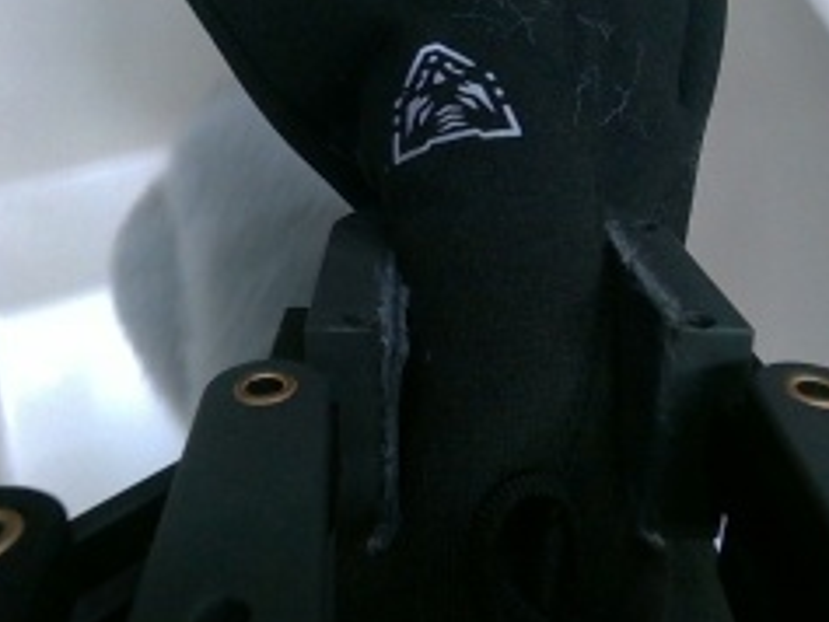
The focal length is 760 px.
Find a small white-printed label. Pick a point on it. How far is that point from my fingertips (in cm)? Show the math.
Where the fingertips would meet: pixel (491, 270), depth ≈ 11.4 cm
Small white-printed label: pixel (456, 106), depth ≈ 9.4 cm
Forward = object depth − fingertip depth = 9.4 − 11.4 = -2.0 cm
Right of the fingertips ≈ -0.6 cm
Down from the fingertips ≈ -2.1 cm
Total distance = √(forward² + right² + down²) = √((-2.0)² + (-0.6)² + (-2.1)²) = 3.0 cm
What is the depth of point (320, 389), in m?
0.071
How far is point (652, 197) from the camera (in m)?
0.115
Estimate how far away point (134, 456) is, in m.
0.237
